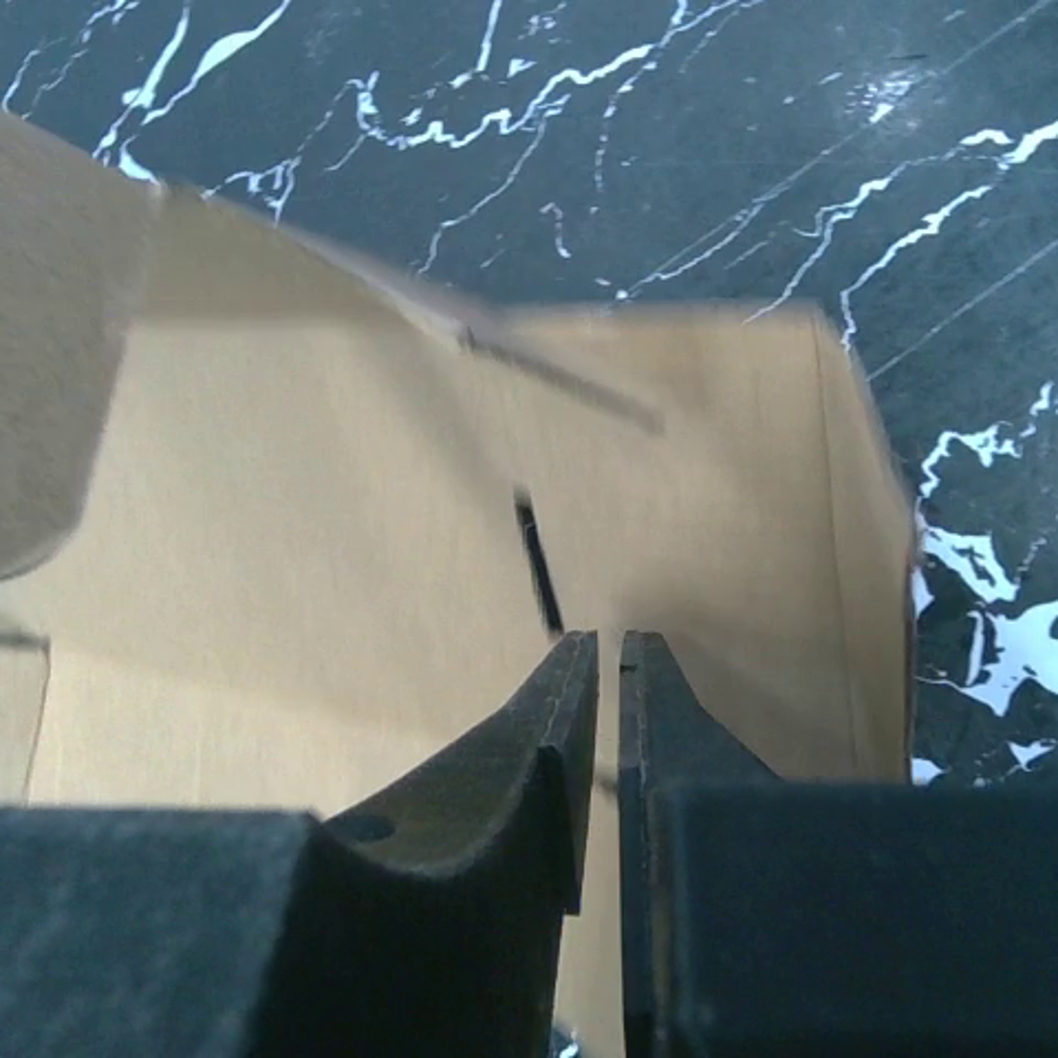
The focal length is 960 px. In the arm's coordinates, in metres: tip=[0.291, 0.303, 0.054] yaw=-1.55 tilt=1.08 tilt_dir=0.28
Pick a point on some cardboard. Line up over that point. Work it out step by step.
Cardboard: at (135, 441)
Going straight down, the gripper lands at: (689, 655)
Gap right in the image ≈ -0.145 m
Gap up in the image ≈ 0.055 m
Image right, in the arm's axes = (cos(yaw), sin(yaw)) = (cos(-1.55), sin(-1.55)) = (0.021, -1.000)
Image up, in the arm's axes = (-sin(yaw), cos(yaw)) = (1.000, 0.021)
Move = gap right · image right + gap up · image up = -0.145 · (0.021, -1.000) + 0.055 · (1.000, 0.021) = (0.052, 0.146) m
Goal = tip + move = (0.291, 0.303) + (0.052, 0.146) = (0.343, 0.449) m
Distance to move = √(0.052² + 0.146²) = 0.155 m
Already lined up (within 0.02 m)? 0.155 ≥ 0.02, so no
